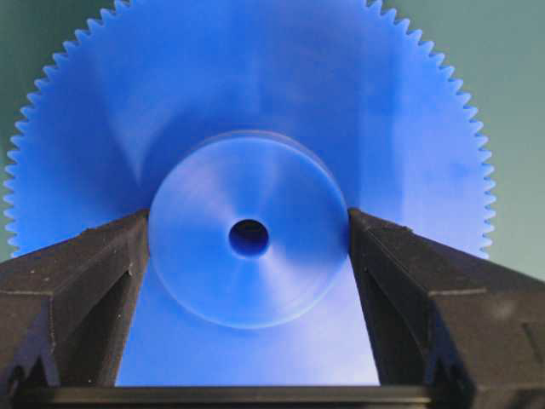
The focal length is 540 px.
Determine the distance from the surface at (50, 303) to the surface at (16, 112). 111 millimeters
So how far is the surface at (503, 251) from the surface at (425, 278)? 119 millimeters
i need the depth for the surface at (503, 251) 206 millimeters
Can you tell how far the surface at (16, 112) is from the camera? 187 millimeters
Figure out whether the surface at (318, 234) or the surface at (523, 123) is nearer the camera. The surface at (318, 234)
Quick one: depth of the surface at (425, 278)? 104 millimeters
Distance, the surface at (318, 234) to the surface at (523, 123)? 91 millimeters
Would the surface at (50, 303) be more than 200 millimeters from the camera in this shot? No
